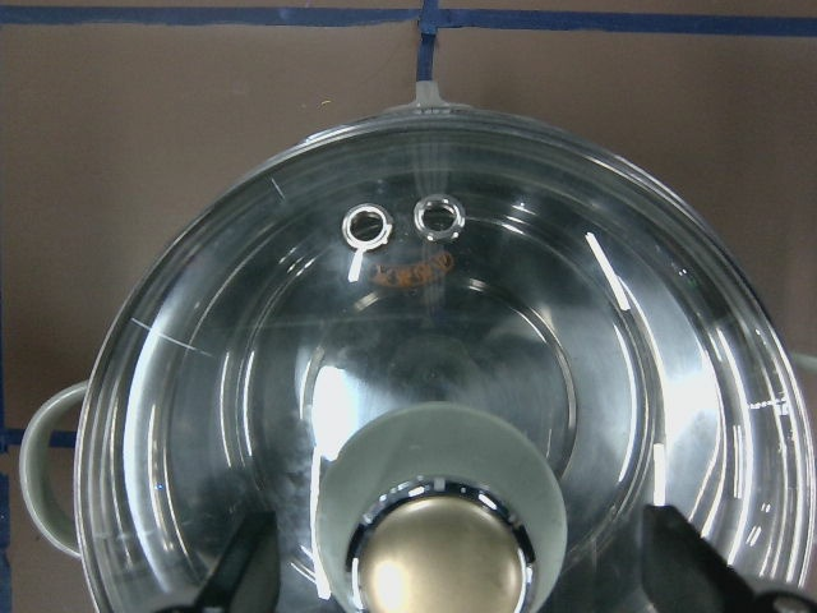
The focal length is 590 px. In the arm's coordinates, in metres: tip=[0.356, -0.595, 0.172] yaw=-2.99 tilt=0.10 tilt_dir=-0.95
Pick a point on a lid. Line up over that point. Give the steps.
Lid: pixel (466, 271)
Spot straight below the gripper: (456, 524)
Offset right in the picture ≈ 0.009 m
Offset up in the picture ≈ 0.074 m
Picture right, in the arm's axes = (cos(yaw), sin(yaw)) = (cos(-2.99), sin(-2.99)) = (-0.989, -0.151)
Picture up, in the arm's axes = (-sin(yaw), cos(yaw)) = (0.151, -0.989)
Move = offset right × picture right + offset up × picture up = 0.009 × (-0.989, -0.151) + 0.074 × (0.151, -0.989) = (0.002, -0.075) m
Goal = tip + move = (0.356, -0.595) + (0.002, -0.075) = (0.358, -0.670) m
Length of the move = √(0.002² + (-0.075)²) = 0.075 m
Already lined up (within 0.02 m)? 0.075 ≥ 0.02, so no
